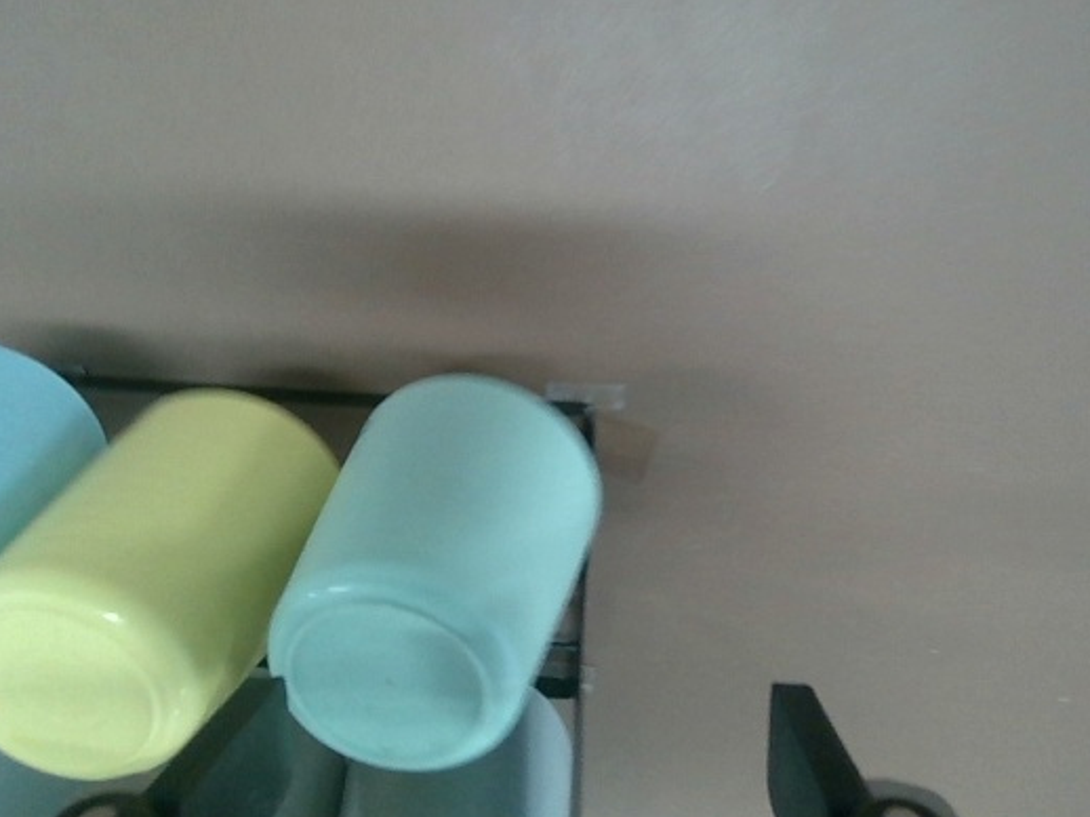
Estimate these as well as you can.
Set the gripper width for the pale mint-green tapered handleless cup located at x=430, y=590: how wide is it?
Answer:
Approx. 6.1 centimeters.
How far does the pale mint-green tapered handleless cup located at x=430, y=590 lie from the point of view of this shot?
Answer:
Approx. 16.6 centimeters.
